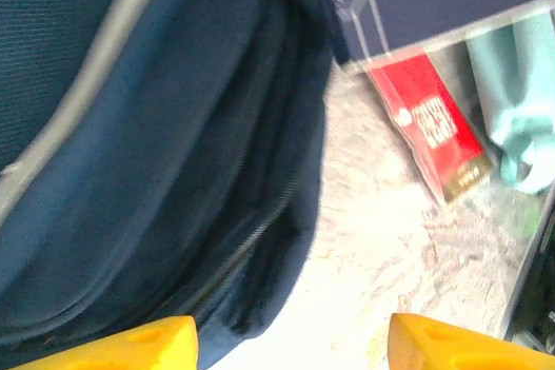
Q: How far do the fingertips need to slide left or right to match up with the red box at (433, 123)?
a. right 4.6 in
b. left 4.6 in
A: a
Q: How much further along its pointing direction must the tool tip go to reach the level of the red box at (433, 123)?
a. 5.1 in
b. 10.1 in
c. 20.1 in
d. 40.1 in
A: b
